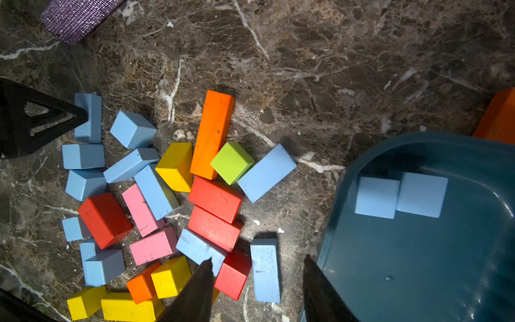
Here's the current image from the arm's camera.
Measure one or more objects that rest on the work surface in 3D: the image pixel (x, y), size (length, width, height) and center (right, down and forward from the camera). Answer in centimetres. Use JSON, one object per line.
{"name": "green block", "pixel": [232, 161], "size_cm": [3.3, 3.2, 2.9], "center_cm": [-2.4, 0.1, 19.4]}
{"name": "yellow block", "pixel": [174, 167], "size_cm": [5.5, 3.3, 2.8], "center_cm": [-9.4, 0.8, 21.1]}

